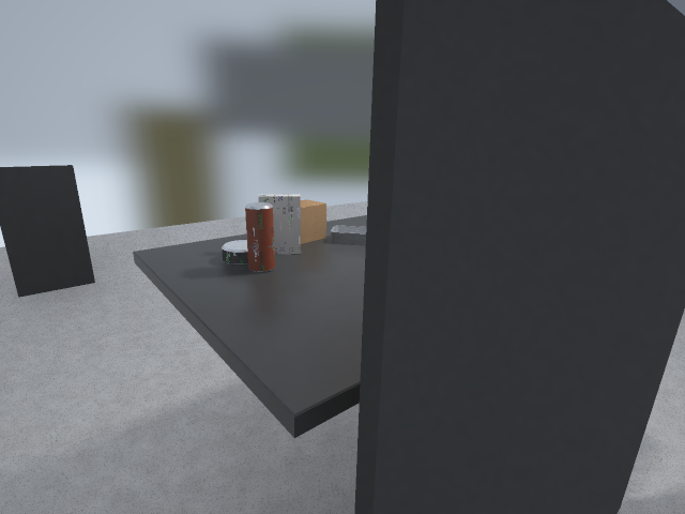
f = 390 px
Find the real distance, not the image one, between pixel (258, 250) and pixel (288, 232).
roughly 136 mm
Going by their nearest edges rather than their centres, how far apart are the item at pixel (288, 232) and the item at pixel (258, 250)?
roughly 69 mm
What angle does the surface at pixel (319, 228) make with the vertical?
roughly 0 deg
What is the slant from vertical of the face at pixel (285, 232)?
roughly 0 deg
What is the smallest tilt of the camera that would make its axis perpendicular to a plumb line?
roughly 18 deg
